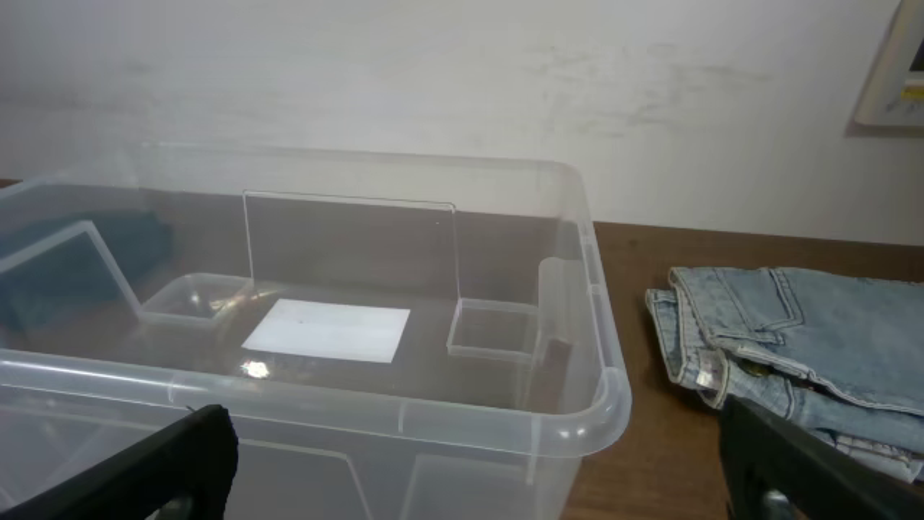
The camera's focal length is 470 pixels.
> The container at (354, 295) sits on which side of the fingers, left or right?
Left
> Along the approach direction, how far must the gripper still advance to reach the container at (354, 295)? No need to be exact. Say it as you would aloud.
Twelve inches
> For alignment with the jeans at (819, 325), what lateral step should the arm take? No need to be exact. Say it as you would aloud.
Right by eleven inches
> How far to go forward till I'm level with the jeans at (819, 325)? No need to be exact. Say it as you would aloud.
Nine inches
